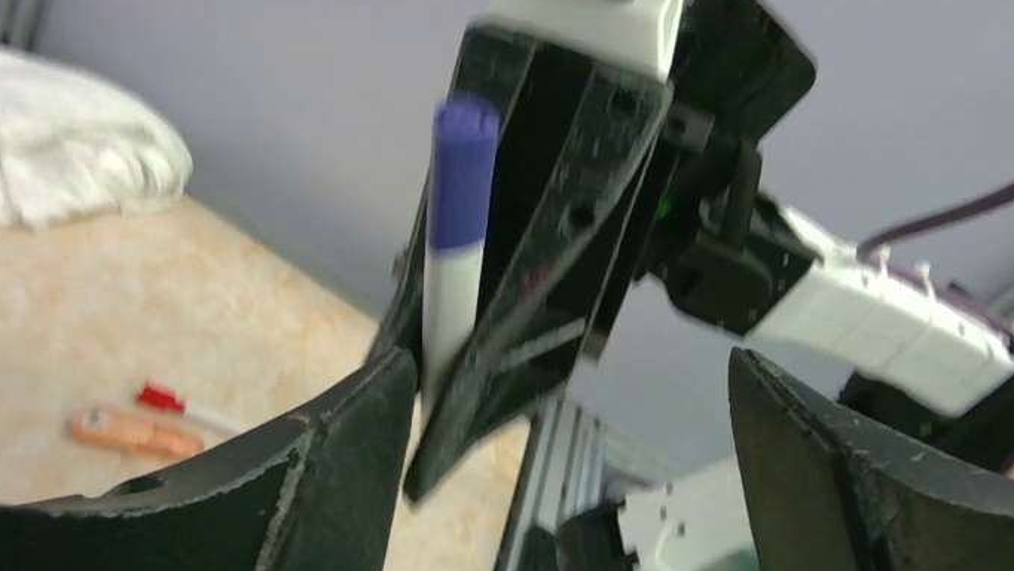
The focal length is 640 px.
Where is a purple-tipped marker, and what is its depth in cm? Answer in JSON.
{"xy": [466, 119], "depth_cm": 11.9}
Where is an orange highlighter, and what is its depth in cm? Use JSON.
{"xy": [103, 427], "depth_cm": 45.2}
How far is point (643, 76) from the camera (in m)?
0.175
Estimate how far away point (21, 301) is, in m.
0.491
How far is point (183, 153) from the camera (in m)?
0.637
